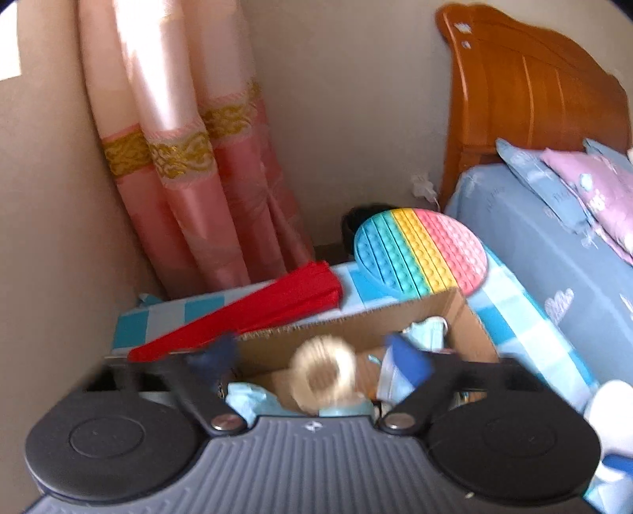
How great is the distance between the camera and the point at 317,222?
3.759 feet

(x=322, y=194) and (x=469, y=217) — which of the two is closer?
(x=469, y=217)

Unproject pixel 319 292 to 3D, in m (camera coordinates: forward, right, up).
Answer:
(0.341, 0.007, -0.031)

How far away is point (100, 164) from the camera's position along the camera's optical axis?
346 mm

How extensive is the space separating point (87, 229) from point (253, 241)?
0.306 metres

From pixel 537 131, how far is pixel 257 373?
128.9 cm

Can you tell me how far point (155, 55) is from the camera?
224mm

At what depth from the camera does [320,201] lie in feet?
3.585

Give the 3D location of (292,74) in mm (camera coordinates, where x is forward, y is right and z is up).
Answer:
(774, -62, 589)

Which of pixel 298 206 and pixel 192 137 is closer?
pixel 192 137

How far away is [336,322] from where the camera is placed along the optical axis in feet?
0.821

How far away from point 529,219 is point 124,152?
3.053ft

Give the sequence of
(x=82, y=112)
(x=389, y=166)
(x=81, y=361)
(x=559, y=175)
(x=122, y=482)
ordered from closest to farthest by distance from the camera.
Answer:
(x=122, y=482) < (x=81, y=361) < (x=82, y=112) < (x=559, y=175) < (x=389, y=166)

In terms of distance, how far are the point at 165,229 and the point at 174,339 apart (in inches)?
8.37

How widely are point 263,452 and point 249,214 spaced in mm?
481

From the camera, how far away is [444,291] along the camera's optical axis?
0.853ft

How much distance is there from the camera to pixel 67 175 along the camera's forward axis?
10.29 inches

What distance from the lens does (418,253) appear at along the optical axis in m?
0.393

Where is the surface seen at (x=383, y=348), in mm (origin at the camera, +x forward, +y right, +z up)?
(292, 73, -86)

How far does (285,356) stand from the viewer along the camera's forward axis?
0.264 m

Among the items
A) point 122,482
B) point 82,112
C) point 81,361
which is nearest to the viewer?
point 122,482

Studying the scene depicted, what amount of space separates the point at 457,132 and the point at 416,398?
1.034m

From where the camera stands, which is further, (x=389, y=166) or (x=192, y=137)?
(x=389, y=166)
